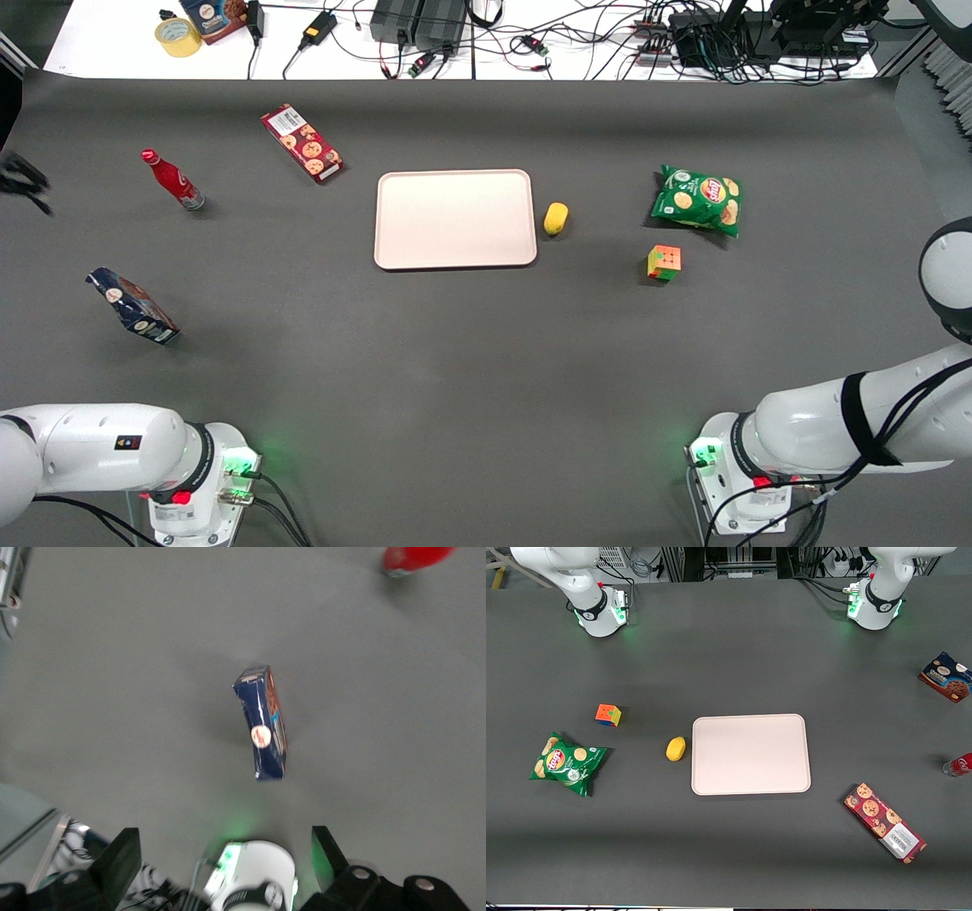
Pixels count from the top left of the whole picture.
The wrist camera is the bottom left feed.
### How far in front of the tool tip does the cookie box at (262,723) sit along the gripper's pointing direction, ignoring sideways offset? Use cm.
about 20.7 centimetres

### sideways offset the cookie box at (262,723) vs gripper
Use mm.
35 millimetres to the right

